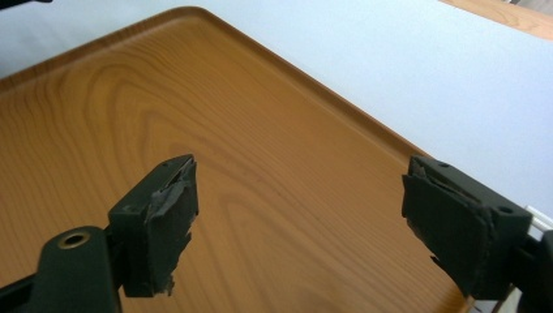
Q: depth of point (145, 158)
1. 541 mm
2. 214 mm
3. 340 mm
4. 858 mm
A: 2
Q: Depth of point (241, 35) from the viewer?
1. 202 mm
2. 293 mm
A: 2
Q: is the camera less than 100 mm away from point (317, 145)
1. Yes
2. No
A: 2
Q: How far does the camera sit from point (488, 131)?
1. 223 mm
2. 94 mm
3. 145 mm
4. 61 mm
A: 1
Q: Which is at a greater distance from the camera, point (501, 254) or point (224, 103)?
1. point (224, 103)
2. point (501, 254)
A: 1
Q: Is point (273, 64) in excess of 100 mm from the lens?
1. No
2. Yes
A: 2
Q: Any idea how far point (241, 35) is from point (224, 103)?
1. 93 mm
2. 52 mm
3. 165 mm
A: 1
